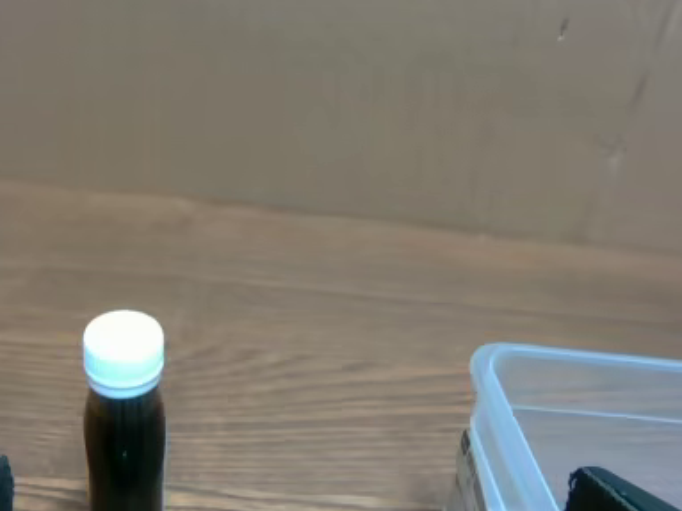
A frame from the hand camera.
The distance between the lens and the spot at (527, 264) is 0.605 metres.
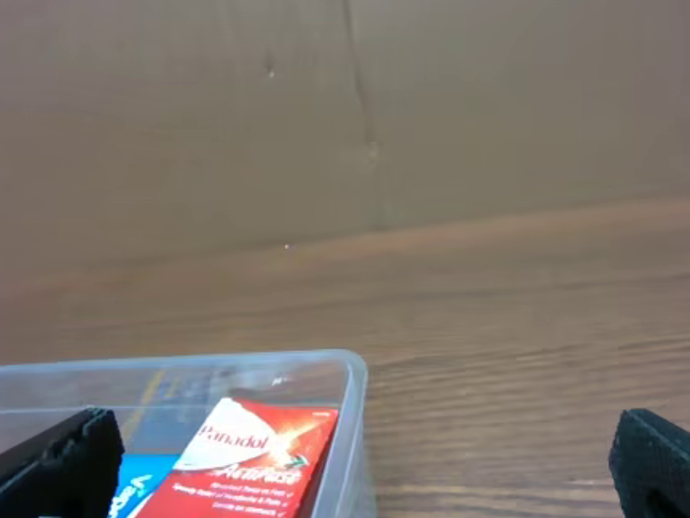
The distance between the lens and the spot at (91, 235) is 0.729 metres.
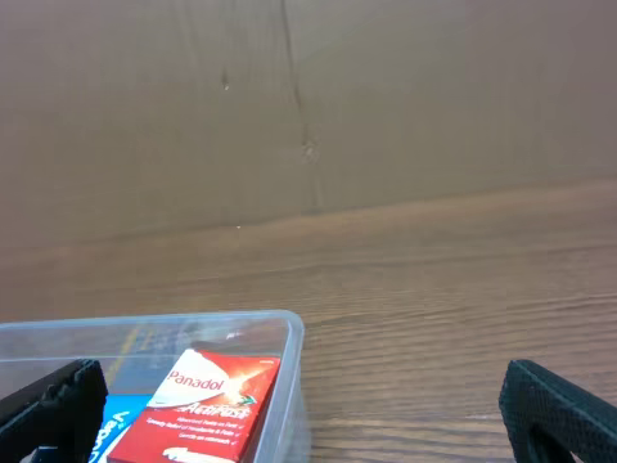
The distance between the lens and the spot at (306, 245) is 0.565 metres.
